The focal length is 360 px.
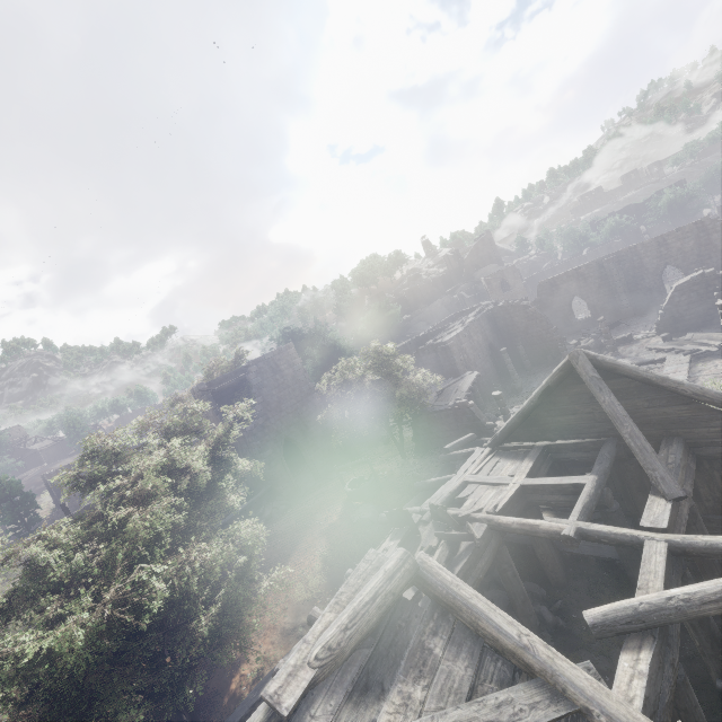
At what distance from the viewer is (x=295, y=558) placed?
16062 millimetres

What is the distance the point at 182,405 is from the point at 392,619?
45.3 feet

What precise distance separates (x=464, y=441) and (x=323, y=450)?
1233 cm

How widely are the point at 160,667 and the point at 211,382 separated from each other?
2105cm

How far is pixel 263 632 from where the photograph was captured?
42.9 ft

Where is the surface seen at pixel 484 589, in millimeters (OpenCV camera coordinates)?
(4138, 7653, 12094)

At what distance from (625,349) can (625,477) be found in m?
22.9

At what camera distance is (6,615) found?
28.4 feet

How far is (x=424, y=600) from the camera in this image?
8.59 metres

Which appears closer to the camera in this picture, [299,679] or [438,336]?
[299,679]

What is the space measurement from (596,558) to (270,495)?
62.0 feet

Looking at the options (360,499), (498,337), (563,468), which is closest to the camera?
(563,468)

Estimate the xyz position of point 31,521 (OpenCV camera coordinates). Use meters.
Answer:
(-29.08, 14.17, 31.81)

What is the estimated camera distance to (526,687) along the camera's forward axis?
4219 millimetres

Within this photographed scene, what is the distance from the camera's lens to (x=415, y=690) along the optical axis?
166 inches

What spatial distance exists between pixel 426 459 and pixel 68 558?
16.7 meters

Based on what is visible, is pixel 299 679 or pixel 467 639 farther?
pixel 467 639

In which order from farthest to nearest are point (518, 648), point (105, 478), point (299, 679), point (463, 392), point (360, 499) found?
point (463, 392) > point (360, 499) > point (105, 478) > point (518, 648) > point (299, 679)

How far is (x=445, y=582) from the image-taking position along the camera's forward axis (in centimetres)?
515

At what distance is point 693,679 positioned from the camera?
8828 mm

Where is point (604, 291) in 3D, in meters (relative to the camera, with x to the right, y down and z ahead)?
(26.18, -7.47, 38.88)

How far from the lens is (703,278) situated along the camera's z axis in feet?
87.3

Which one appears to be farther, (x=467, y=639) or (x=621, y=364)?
(x=621, y=364)
